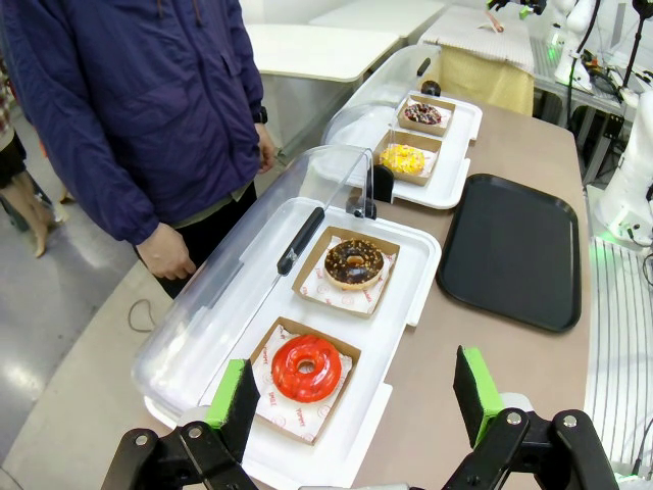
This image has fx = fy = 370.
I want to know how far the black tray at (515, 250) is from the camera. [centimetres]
62 centimetres
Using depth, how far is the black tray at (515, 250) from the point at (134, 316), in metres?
1.62 metres
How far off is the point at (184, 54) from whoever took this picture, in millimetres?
510 millimetres
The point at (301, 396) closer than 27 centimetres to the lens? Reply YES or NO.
NO
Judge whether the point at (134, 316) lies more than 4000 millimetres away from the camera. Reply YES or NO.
NO
